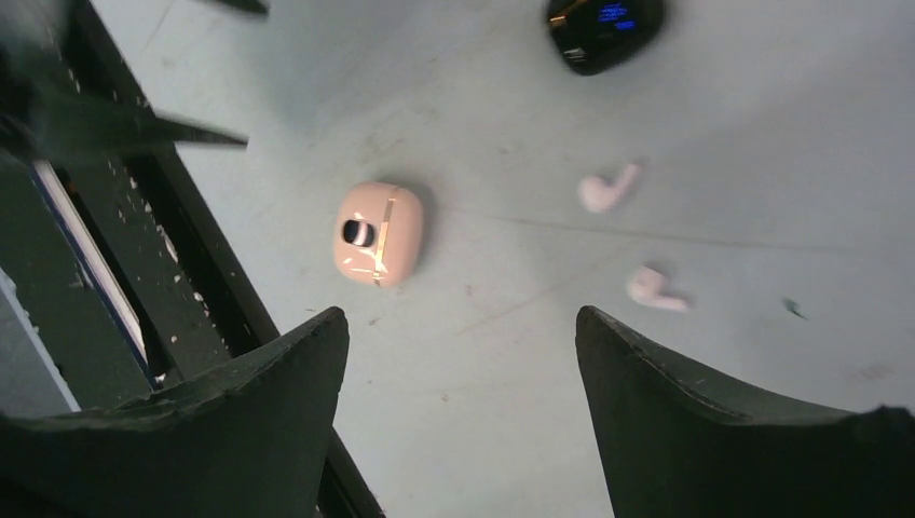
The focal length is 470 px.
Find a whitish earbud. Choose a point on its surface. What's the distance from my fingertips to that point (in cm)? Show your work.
Where the fingertips would meet: pixel (459, 315), depth ≈ 14.9 cm
Whitish earbud: pixel (646, 286), depth ≈ 22.7 cm
Ahead = object depth − fingertip depth = 22.7 − 14.9 = 7.8 cm
Right of the fingertips ≈ 9.1 cm
Down from the fingertips ≈ -0.5 cm
Total distance = √(ahead² + right² + down²) = √(7.8² + 9.1² + (-0.5)²) = 12.0 cm
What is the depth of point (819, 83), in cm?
21.2
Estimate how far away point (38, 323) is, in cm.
30.1
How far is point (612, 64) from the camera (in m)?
0.21
